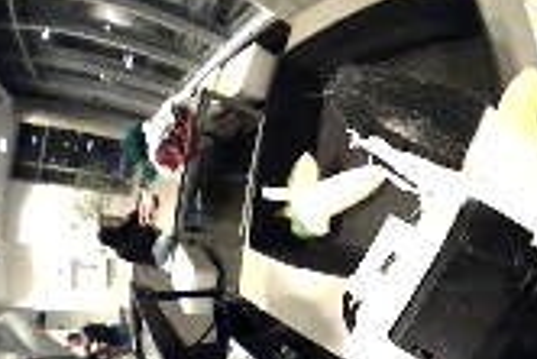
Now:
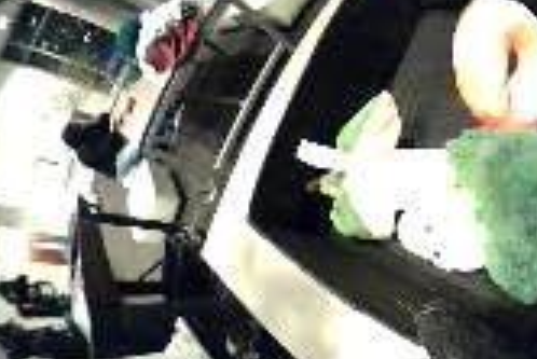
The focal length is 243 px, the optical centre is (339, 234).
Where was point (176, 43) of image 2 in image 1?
[179, 143]
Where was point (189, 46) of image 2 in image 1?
[190, 143]
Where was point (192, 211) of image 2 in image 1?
[231, 276]
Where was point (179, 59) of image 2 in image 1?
[186, 155]
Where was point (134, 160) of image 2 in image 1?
[170, 246]
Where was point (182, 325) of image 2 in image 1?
[233, 342]
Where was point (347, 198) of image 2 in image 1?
[296, 216]
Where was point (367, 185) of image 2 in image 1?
[304, 208]
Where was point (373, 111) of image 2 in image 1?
[296, 168]
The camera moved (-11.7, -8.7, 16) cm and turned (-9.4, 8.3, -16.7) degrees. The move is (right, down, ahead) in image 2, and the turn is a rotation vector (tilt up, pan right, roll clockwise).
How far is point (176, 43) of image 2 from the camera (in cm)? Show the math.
Same point in image 1: (179, 143)
Lens distortion: too large to triangulate
Estimated depth ≈ 86.7 cm
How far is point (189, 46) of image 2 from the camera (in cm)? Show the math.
Same point in image 1: (190, 143)
Lens distortion: too large to triangulate
Estimated depth ≈ 85.7 cm
